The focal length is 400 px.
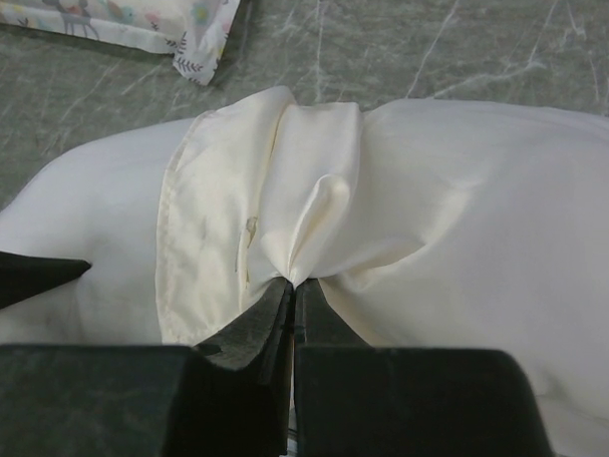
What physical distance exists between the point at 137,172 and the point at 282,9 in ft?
1.24

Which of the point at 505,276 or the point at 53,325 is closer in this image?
the point at 505,276

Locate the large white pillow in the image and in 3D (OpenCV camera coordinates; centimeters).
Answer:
(73,219), at (-16.6, -0.6, 28.5)

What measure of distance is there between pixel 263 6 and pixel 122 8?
0.604ft

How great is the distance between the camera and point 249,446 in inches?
2.39

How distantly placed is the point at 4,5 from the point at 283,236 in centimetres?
66.1

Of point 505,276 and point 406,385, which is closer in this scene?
point 406,385

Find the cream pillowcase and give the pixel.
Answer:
[464, 210]

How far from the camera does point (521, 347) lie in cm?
17.5

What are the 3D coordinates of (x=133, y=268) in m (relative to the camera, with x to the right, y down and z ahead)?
(-0.113, 0.026, 0.263)

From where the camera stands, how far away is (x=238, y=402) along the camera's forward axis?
52 mm

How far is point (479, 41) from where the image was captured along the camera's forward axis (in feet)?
1.63

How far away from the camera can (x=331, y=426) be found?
1.17 inches

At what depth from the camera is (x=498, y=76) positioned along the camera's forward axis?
0.49 metres

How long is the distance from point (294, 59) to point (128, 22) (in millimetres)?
219

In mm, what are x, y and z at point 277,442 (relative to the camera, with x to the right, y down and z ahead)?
(-5, 41, 75)

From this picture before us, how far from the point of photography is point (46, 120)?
583mm

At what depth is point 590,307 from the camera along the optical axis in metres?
0.18

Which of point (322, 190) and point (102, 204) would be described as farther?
point (102, 204)
